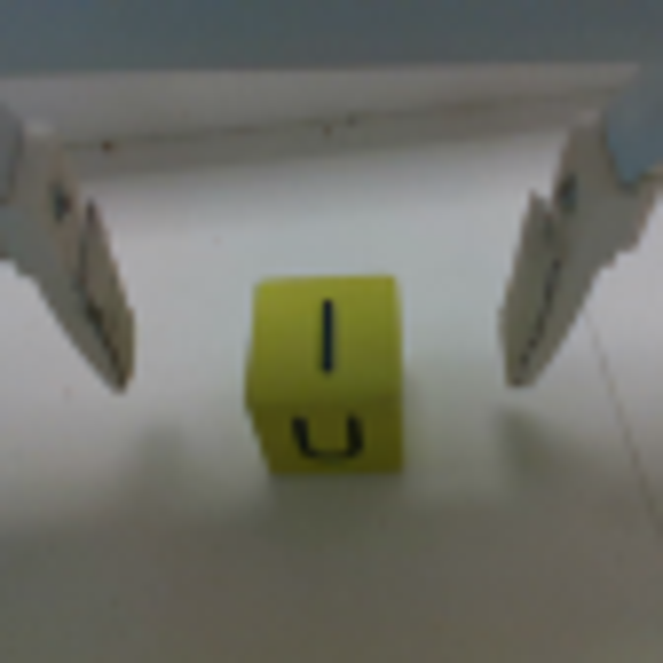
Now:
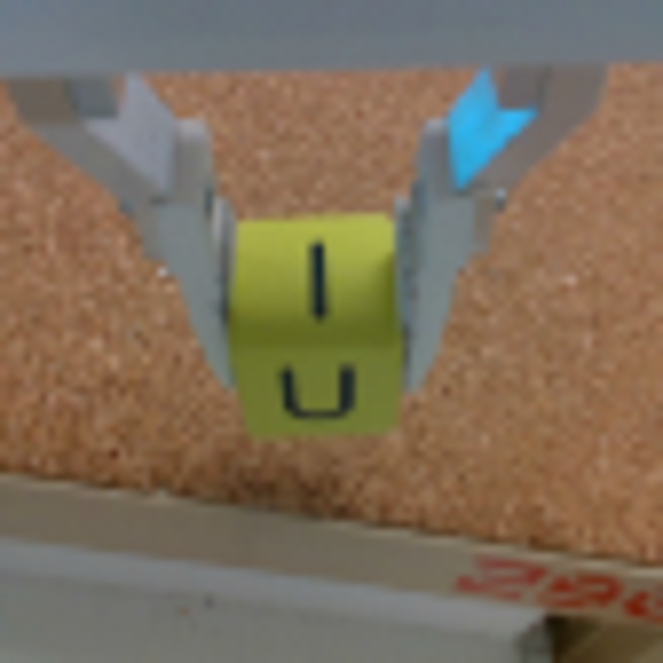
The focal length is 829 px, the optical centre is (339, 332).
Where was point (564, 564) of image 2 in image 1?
out of view
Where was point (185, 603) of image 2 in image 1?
[329, 122]
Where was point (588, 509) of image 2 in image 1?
out of view
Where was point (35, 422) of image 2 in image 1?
out of view
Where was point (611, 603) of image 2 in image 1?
out of view
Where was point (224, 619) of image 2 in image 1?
[377, 125]
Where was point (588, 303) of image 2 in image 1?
out of view
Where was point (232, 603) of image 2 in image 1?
[382, 112]
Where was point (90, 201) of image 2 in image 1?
out of view
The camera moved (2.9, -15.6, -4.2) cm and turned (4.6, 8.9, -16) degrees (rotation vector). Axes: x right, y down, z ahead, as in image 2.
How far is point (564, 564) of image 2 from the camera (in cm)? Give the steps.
Same point in image 1: out of view, so can't triangulate
Estimated depth: about 25.6 cm
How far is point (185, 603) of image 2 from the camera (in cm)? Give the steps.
Same point in image 1: (329, 122)
Lens distortion: small
Corrected for the turn = (329, 122) rotated by (-4.6, -8.9, 16) degrees = (251, 177)
Parallax in y = 177 - 603 = -426 px
Pixels from centre = 177 - 332 = -155 px
Depth = (focal length * move down - pixels from centre * move ahead) / parallax = (829 * (-15.6) - (-155) * (-4.2)) / (-426) = (-12932.4 - 651) / (-426) = -13583.4 / (-426) = 31.9 cm
